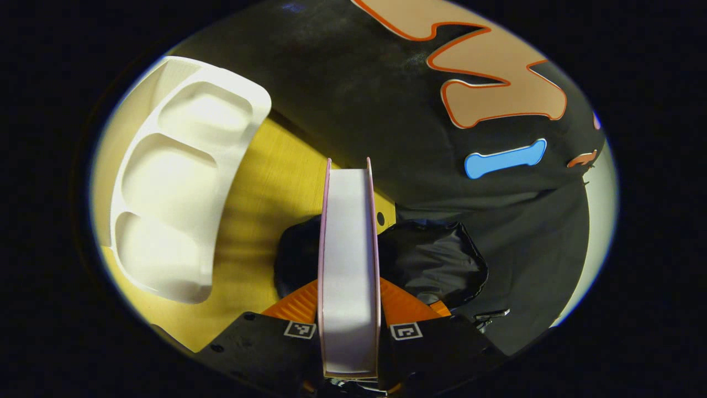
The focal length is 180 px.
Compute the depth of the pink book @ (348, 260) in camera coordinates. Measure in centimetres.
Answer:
10.3 cm
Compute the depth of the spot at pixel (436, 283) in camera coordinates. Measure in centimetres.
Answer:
24.9 cm
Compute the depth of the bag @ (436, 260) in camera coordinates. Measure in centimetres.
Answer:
26.6 cm
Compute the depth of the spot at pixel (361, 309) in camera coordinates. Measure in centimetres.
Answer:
8.4 cm
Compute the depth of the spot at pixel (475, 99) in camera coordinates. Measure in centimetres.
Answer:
17.8 cm
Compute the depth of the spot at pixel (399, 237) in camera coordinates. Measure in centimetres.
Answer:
33.2 cm
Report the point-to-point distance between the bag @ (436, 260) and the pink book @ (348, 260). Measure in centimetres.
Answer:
23.3 cm
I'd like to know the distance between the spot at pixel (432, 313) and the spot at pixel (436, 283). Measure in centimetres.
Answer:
21.9 cm
